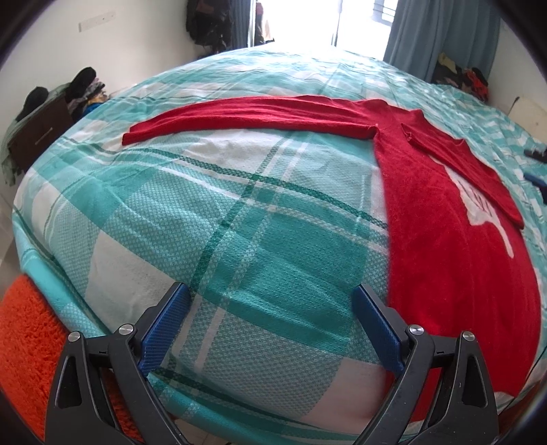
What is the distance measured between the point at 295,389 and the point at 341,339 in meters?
0.037

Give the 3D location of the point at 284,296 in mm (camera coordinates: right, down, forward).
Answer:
(7, 37, 107)

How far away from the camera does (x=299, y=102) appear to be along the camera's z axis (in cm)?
26.6

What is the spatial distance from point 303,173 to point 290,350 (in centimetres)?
12.7

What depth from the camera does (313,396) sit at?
86 mm

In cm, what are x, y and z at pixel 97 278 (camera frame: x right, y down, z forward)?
(-11.6, 3.5, 10.3)

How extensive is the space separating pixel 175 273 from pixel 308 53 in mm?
962

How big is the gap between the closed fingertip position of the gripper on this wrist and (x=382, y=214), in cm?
9.8

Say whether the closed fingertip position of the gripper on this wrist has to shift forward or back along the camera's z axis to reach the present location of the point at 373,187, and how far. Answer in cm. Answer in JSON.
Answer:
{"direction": "forward", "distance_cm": 3.4}

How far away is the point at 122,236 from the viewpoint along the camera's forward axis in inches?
4.44

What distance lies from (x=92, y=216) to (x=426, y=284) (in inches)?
9.47

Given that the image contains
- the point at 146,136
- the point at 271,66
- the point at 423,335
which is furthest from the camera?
the point at 271,66

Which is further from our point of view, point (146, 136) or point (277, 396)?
point (146, 136)

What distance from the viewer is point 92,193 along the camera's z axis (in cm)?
13.1

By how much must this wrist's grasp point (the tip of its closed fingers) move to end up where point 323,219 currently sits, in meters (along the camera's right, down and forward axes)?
(0.035, -0.039, 0.007)

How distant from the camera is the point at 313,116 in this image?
246 millimetres

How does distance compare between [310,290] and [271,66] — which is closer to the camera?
[310,290]

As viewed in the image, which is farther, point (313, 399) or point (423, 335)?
point (313, 399)

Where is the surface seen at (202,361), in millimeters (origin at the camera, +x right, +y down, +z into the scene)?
(-36, 72, 91)

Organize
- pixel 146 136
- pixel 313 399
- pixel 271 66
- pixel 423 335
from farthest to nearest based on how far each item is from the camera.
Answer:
pixel 271 66
pixel 146 136
pixel 313 399
pixel 423 335

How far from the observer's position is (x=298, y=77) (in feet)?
1.214

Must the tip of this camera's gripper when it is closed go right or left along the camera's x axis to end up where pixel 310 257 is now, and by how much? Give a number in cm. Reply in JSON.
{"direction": "right", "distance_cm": 2.3}

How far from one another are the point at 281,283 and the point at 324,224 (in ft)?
0.164

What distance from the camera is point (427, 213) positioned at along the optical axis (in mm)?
146

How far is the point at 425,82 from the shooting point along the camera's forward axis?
3.076 ft

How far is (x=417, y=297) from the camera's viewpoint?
0.101 meters

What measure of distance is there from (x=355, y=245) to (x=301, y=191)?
5.4cm
